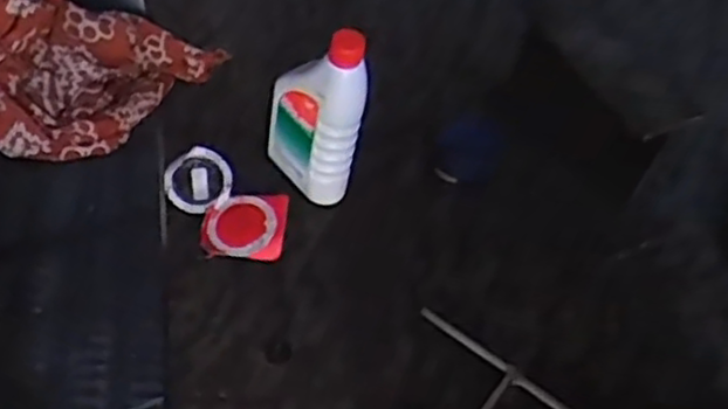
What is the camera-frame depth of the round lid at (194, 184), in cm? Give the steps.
Edges: (163, 180), (233, 180)
Actual size parallel to the image plane ~ 7.0 cm
Size in the image = 233 - 163 = 70 px
Focal length ~ 840 px
Depth = focal length * actual size / size in the image = 840 * 7.0 / 70 = 84.0 cm
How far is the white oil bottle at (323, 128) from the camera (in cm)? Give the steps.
Edges: (352, 28), (313, 204)
Actual size parallel to the image plane ~ 16.9 cm
Size in the image = sqrt((352 - 313)**2 + (204 - 28)**2) = 180 px
Depth = focal length * actual size / size in the image = 840 * 16.9 / 180 = 78.9 cm
